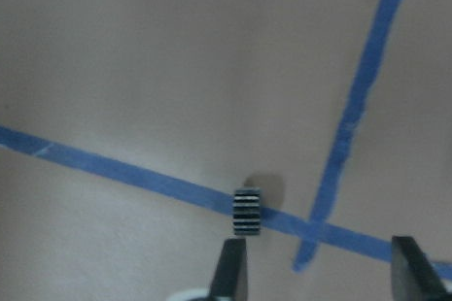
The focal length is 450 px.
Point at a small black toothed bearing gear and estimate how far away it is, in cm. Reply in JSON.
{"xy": [247, 198], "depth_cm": 21.6}
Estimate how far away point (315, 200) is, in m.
0.218
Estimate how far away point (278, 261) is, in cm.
22.1
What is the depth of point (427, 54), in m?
0.209
